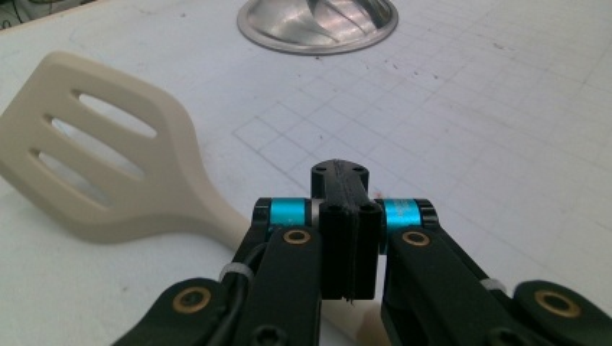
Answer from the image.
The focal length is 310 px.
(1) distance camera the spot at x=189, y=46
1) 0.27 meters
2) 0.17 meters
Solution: 1
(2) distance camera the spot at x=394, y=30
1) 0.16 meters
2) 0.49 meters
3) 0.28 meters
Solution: 3
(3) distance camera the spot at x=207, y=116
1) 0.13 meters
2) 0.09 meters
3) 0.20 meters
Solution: 3
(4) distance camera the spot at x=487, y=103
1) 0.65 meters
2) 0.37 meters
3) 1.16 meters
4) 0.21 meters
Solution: 4
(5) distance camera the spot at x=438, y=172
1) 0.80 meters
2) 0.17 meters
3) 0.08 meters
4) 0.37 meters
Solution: 2
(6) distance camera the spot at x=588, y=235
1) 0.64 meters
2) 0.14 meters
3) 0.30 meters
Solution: 2
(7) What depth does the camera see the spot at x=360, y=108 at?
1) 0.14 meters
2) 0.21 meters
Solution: 2
